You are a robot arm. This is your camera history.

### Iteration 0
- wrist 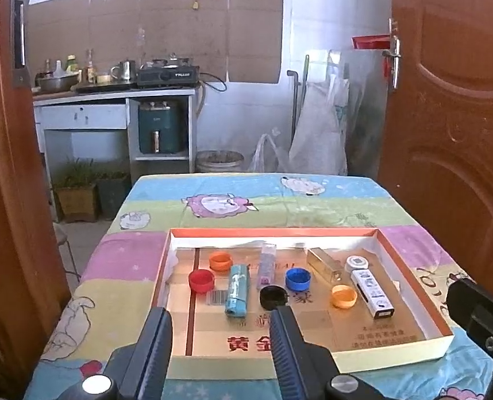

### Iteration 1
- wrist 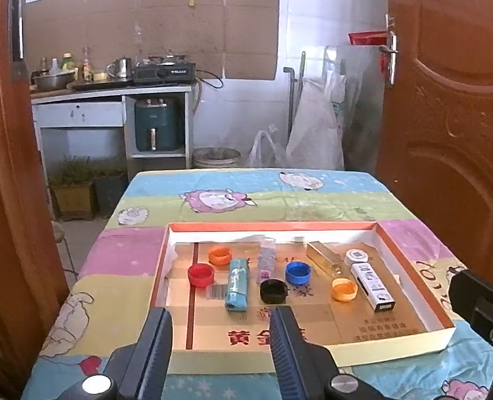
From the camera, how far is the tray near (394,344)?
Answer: Around 11.2 inches.
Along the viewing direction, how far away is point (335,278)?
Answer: Around 16.2 inches.
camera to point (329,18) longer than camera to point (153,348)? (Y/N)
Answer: Y.
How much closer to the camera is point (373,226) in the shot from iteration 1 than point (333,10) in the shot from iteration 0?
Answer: 60.7 inches.
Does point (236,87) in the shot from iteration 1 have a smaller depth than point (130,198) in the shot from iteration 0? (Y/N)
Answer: N.
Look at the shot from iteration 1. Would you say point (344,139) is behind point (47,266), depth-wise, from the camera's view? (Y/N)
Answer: Y.
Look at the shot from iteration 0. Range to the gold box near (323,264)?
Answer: Around 16.9 inches.
